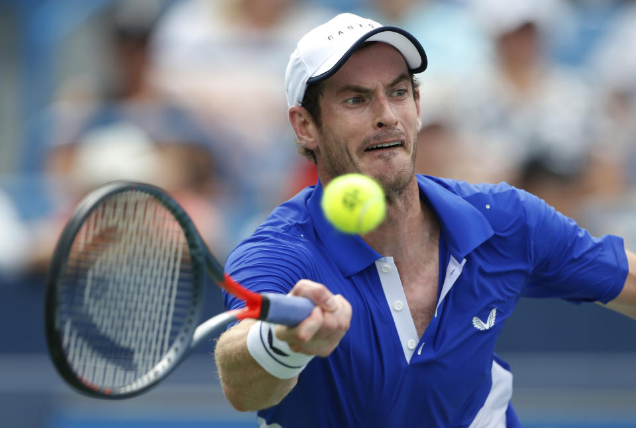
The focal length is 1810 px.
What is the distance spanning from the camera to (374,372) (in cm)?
568

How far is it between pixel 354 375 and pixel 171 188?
6.60 meters

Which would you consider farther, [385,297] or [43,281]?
[43,281]

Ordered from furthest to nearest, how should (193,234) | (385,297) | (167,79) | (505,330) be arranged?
(167,79), (505,330), (385,297), (193,234)

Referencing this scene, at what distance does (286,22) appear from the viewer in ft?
46.8

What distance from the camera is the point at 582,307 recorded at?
1170 centimetres

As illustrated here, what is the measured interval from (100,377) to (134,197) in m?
0.48

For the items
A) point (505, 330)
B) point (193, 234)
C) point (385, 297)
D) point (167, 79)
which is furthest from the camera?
point (167, 79)

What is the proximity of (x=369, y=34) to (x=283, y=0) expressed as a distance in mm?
8291

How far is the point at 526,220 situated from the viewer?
6430 millimetres

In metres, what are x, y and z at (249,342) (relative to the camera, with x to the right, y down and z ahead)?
(-0.19, 0.36, 5.02)

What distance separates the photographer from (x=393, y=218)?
628 centimetres

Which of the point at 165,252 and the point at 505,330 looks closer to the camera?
the point at 165,252

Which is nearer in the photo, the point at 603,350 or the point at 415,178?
the point at 415,178

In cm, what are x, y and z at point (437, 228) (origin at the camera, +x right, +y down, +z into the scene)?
(43, 5, 653)

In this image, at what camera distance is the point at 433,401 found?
19.2 feet

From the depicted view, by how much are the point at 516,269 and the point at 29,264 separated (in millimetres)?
6062

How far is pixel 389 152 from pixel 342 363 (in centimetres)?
84

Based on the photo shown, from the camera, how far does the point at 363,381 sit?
5.71 meters

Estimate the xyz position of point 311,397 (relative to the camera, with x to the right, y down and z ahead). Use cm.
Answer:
(-2, 59, 578)

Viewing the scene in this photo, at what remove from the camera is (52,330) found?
4145 millimetres

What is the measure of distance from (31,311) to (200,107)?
237 cm

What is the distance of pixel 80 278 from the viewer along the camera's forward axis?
5172 mm
